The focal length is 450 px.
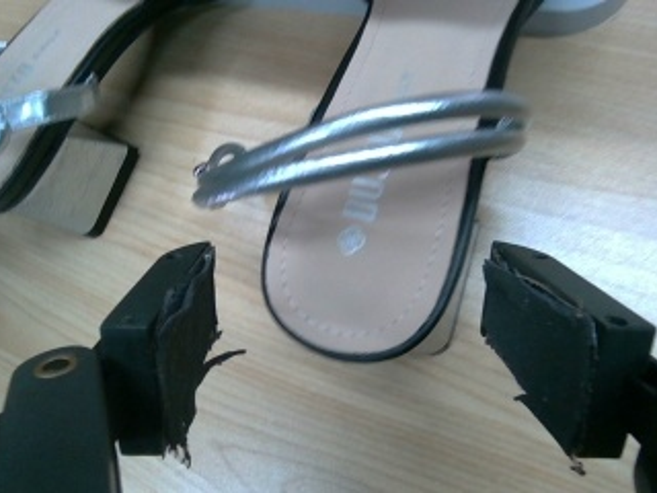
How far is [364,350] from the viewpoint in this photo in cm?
11.2

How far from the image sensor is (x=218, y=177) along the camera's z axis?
106mm

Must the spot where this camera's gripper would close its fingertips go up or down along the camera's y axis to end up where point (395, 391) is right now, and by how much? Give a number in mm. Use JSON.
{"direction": "down", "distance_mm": 44}

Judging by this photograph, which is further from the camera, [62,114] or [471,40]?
[62,114]

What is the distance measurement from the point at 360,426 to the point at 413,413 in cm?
1.9

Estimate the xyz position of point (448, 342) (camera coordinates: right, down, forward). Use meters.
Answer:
(0.041, 0.033, 0.154)

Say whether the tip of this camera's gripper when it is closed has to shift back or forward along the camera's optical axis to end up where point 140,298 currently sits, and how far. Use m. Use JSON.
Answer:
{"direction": "back", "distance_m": 0.039}

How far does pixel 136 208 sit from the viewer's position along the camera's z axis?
0.205 meters

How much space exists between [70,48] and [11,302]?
129 millimetres

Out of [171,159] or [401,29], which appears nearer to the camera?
[401,29]

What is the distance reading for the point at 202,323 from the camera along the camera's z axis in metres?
0.087

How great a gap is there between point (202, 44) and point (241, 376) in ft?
0.516

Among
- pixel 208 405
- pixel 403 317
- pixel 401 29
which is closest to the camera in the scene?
pixel 403 317

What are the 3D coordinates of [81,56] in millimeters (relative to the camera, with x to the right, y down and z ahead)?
(-97, -74, 170)

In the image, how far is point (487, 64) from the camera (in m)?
0.124

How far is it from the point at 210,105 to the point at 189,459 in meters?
0.151

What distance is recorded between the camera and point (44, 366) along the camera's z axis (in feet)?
0.209

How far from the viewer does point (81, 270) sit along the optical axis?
0.679 feet

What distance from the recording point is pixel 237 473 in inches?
6.52

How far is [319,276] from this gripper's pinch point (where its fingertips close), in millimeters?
9

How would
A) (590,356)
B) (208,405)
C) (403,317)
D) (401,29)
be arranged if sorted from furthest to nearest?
(208,405) → (401,29) → (403,317) → (590,356)

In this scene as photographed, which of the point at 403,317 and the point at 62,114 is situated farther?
the point at 62,114

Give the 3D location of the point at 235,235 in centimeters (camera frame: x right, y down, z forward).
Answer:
(-3.9, -0.5, 18.7)

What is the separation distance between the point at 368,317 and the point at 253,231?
0.085 metres

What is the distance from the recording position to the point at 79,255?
209 millimetres

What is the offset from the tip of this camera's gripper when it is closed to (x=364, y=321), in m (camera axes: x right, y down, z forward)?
(0.005, 0.013, 0.001)

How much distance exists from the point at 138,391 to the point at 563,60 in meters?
0.173
